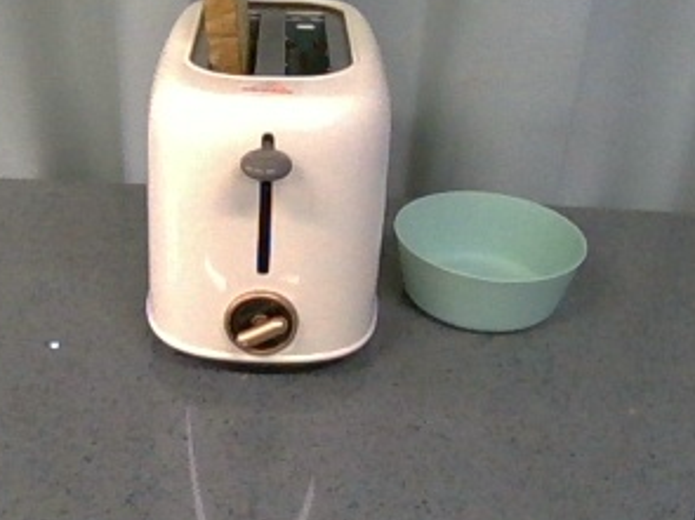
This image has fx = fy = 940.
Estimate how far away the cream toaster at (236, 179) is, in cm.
48.6
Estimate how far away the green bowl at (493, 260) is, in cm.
58.9
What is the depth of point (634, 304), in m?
0.619
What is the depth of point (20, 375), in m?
0.539
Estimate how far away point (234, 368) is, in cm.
54.8
